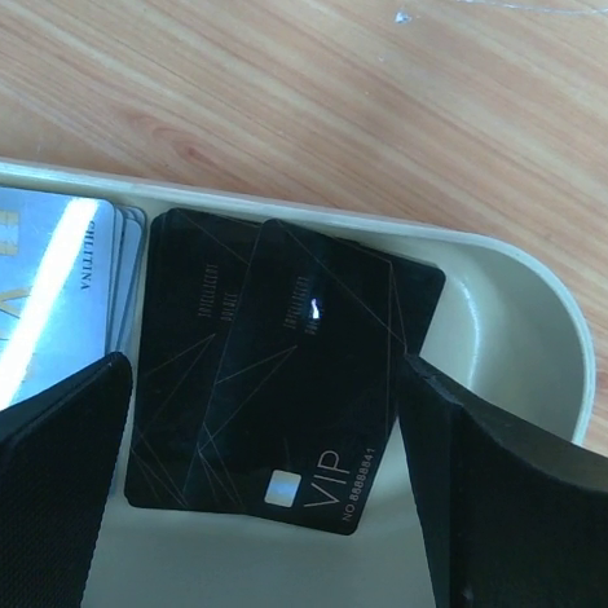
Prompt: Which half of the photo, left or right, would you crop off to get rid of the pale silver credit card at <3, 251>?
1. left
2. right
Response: 1

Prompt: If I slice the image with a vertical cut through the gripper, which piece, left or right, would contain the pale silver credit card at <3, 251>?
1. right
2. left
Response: 2

